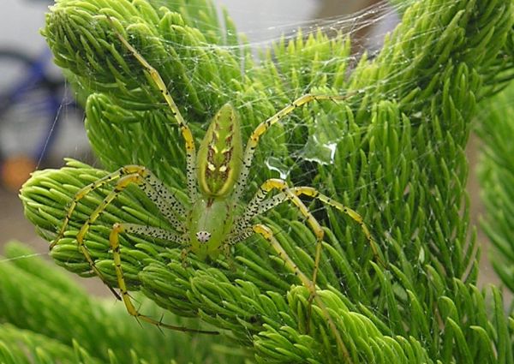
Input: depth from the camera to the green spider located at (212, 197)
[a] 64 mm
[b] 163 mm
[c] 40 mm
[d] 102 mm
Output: b
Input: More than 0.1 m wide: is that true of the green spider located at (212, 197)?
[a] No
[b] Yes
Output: a
